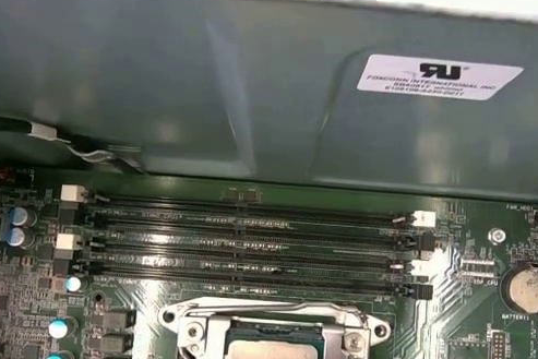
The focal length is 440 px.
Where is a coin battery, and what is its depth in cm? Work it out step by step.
Position in the image: (529, 287)
Endpoints: (527, 266), (527, 312)
Span in the image = 312 − 266 = 46 px
Real span ≈ 2.0 cm
Distance from the camera = focal length × real span ÷ span in the image = 440 × 2.0 ÷ 46 = 19.1 cm
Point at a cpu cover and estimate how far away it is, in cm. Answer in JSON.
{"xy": [199, 357], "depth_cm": 18.5}
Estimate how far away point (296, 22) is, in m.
0.073
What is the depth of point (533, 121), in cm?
11.0
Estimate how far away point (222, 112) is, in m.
0.122
